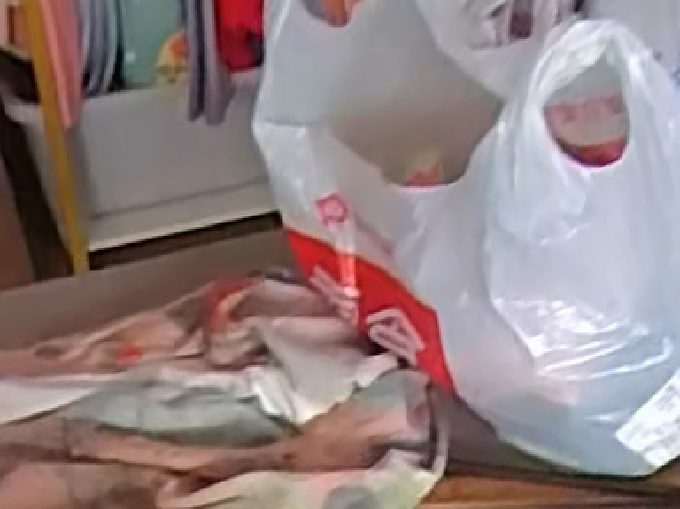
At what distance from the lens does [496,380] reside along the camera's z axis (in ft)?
2.308

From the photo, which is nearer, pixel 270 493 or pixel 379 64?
pixel 270 493

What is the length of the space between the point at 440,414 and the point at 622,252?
0.193 m

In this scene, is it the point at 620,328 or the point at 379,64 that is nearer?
the point at 620,328

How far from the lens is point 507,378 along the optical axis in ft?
2.283

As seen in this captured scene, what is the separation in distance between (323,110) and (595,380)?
26.5 cm

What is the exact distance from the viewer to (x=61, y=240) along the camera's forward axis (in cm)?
227.2

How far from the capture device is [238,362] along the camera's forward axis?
0.797 metres

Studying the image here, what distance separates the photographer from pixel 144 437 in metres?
0.775

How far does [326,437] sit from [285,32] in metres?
0.245

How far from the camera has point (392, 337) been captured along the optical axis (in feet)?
2.489

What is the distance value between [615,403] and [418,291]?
0.135 meters

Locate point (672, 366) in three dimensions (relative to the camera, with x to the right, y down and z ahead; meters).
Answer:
(0.196, 0.065, 0.691)

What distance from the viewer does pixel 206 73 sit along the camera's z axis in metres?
2.058

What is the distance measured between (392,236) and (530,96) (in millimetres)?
166

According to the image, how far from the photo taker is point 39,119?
2146 millimetres

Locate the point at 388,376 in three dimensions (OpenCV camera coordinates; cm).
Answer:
(3.0, 7.5, 74.0)

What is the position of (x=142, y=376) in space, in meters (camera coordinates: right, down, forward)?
(-0.131, 0.082, 0.819)

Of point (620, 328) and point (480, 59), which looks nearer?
point (620, 328)

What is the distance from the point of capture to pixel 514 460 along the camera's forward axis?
763 millimetres

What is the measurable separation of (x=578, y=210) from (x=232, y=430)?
0.275 m
